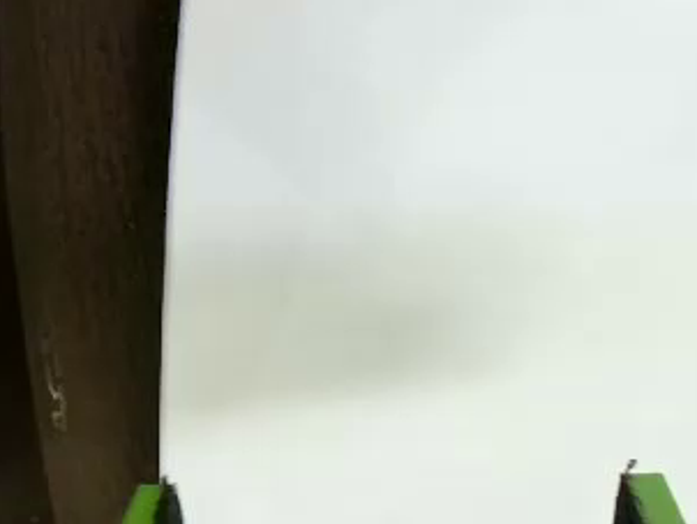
Question: Does the point at (485, 130) fall at a range of less than 22 centimetres from the camera? Return a boolean.
Answer: True

Question: Give the depth of the point at (409, 328) relative to the camera.
Answer: Approx. 18.2 centimetres.

Question: What's the camera depth reading for the point at (559, 301)?
Answer: Approx. 19.2 centimetres.

Question: Who's closer to the camera, the point at (183, 1) or the point at (575, 118)?
Answer: The point at (183, 1).

Question: The point at (144, 347) is how far from the camera?
Answer: Approx. 16.8 centimetres.

Question: What depth would a depth sensor at the camera report for the point at (490, 144)?
Answer: Approx. 16.6 centimetres.

